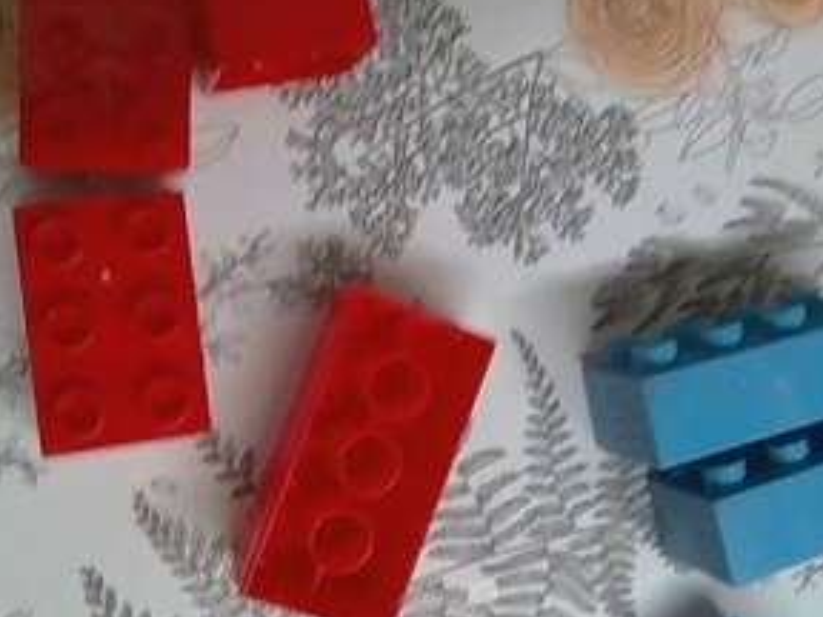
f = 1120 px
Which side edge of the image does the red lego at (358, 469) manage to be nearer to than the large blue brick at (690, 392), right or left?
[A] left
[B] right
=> A
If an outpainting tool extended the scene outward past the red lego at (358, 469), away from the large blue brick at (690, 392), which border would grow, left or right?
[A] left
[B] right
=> A
